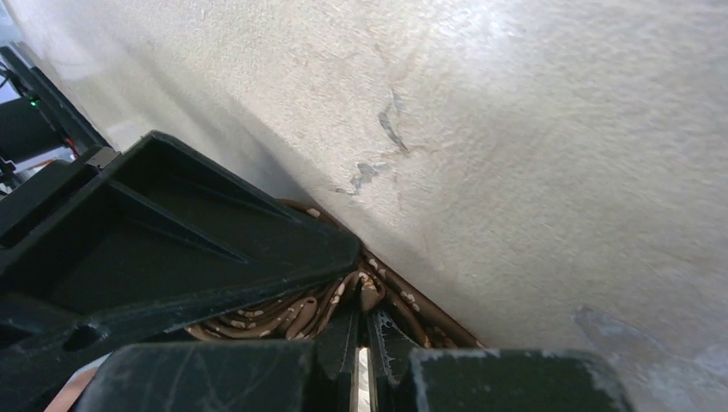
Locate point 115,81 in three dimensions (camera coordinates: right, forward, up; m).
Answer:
(-0.161, 0.233, 0.082)

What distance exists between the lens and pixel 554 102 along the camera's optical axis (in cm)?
6.4

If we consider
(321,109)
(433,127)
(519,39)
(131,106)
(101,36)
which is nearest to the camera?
(519,39)

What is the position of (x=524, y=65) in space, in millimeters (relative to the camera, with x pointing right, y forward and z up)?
(26, 64, 25)

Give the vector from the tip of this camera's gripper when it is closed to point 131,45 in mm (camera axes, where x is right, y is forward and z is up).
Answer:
(-115, 35, 117)

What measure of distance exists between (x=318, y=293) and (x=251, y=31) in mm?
89

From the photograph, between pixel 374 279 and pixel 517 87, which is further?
pixel 374 279

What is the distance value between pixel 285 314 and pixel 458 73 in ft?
0.332

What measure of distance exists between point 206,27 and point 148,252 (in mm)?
77

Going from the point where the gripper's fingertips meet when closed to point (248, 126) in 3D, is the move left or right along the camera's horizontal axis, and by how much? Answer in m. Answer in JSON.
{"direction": "left", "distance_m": 0.045}

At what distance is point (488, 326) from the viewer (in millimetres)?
112

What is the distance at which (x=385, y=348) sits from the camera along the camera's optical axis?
0.090m

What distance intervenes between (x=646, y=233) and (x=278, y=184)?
127 millimetres

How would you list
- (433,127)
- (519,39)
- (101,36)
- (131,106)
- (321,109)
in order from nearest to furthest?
(519,39), (433,127), (321,109), (101,36), (131,106)

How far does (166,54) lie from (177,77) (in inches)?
0.40

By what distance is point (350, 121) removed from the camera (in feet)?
0.337

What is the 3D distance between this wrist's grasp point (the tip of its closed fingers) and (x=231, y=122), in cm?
9.2

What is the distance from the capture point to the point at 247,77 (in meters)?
0.126

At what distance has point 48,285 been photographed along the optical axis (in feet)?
0.328

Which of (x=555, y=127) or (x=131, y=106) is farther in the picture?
(x=131, y=106)

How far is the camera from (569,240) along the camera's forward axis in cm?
7.7

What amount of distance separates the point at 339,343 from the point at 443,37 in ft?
0.240

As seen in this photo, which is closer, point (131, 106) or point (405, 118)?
point (405, 118)

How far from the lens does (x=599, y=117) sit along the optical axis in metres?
0.060

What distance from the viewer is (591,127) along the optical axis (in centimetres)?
6.2

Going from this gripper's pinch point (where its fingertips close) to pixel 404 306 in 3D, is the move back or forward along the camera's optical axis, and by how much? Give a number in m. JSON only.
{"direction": "back", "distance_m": 0.018}

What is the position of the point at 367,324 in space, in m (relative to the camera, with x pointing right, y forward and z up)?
(-0.001, 0.127, -0.039)
